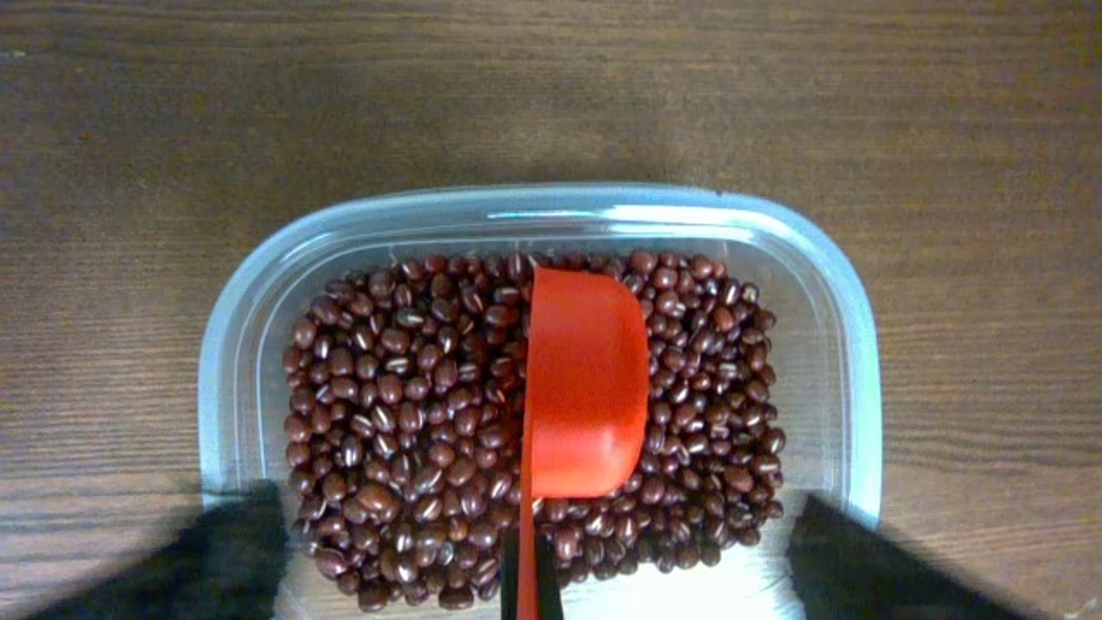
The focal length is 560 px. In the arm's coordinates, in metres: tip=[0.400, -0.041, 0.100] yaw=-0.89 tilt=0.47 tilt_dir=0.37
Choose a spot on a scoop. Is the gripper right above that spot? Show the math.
Scoop: at (588, 329)
Spot straight below the gripper: (514, 443)
Offset right in the image: about 0.017 m
Offset up in the image: about 0.030 m
Image right, in the arm's axes = (cos(yaw), sin(yaw)) = (cos(-0.89), sin(-0.89)) = (0.629, -0.777)
Image up, in the arm's axes = (-sin(yaw), cos(yaw)) = (0.777, 0.629)
Move = offset right * image right + offset up * image up = 0.017 * (0.629, -0.777) + 0.030 * (0.777, 0.629) = (0.034, 0.006) m
Target = tip + move = (0.400, -0.041) + (0.034, 0.006) = (0.434, -0.035) m
Length of the move = sqrt(0.034^2 + 0.006^2) = 0.035 m
Lined up (within 0.02 m)? 0.035 >= 0.02, so no
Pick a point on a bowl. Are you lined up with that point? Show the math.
Bowl: at (541, 217)
Spot straight below the gripper: (514, 443)
Offset right in the image: about 0.005 m
Offset up in the image: about 0.057 m
Image right, in the arm's axes = (cos(yaw), sin(yaw)) = (cos(-0.89), sin(-0.89)) = (0.629, -0.777)
Image up, in the arm's axes = (-sin(yaw), cos(yaw)) = (0.777, 0.629)
Move = offset right * image right + offset up * image up = 0.005 * (0.629, -0.777) + 0.057 * (0.777, 0.629) = (0.047, 0.032) m
Target = tip + move = (0.400, -0.041) + (0.047, 0.032) = (0.447, -0.009) m
Length of the move = sqrt(0.047^2 + 0.032^2) = 0.057 m
Lined up (within 0.02 m)? 0.057 >= 0.02, so no
